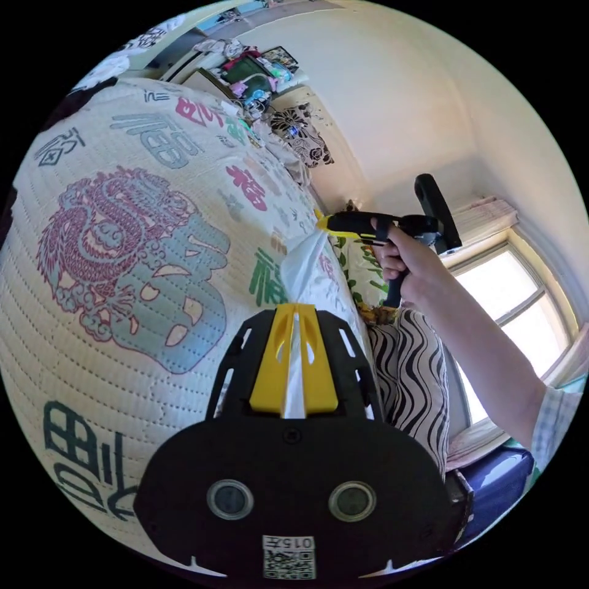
Tell me the distance from the viewpoint to pixel x=170, y=335. In millimetres, please. Format: JSON Answer: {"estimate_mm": 122}
Who's closer to the camera, pixel x=366, y=197 or pixel x=174, y=423? Format: JSON Answer: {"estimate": "pixel x=174, y=423"}
Work out how far pixel x=241, y=267 is from the camera's viewpoint. In millimetres, please. Format: JSON Answer: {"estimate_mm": 250}
need distance pixel x=172, y=323 to pixel x=373, y=157
In millimetres, please. Format: JSON Answer: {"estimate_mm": 2595}
I need to know if pixel x=172, y=323 is closer than 58 millimeters to the camera. Format: JSON Answer: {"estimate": false}
